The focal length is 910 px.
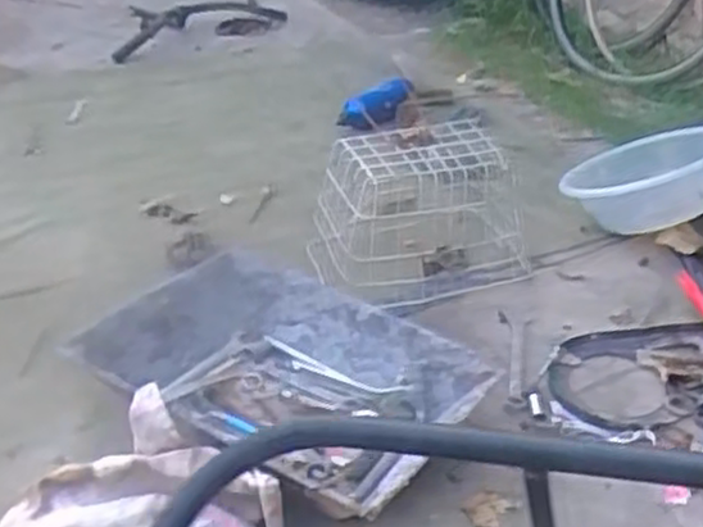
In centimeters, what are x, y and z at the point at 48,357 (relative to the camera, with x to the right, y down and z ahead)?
(-41.7, 13.3, 137.1)

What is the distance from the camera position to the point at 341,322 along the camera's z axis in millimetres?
1309

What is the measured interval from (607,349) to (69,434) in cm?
75.8

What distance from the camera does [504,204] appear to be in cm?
160.4

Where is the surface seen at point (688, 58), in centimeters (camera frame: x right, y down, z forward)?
(76.4, -47.1, 200.3)

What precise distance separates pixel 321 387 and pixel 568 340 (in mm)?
384

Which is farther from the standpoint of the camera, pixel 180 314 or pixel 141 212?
pixel 141 212

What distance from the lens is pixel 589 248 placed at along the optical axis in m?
1.57

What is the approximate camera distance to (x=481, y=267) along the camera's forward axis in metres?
1.49

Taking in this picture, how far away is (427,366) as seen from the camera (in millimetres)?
1240

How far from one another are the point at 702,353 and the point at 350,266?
564mm

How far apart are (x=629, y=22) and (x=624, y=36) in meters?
0.04

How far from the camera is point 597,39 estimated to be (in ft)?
7.66

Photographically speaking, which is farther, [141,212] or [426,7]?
[426,7]

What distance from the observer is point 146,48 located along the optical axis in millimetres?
2338

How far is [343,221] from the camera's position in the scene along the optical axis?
1541 mm

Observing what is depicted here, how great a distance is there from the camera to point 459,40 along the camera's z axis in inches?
93.43

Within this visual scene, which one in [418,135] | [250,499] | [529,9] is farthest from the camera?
[529,9]

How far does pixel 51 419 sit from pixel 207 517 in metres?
0.33

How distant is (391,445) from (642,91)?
2.00 metres

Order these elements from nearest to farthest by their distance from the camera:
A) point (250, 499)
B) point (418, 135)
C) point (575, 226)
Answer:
point (250, 499) → point (418, 135) → point (575, 226)

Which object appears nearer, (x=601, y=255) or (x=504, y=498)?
(x=504, y=498)

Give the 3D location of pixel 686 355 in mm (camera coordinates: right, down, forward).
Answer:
(501, 138, 1309)
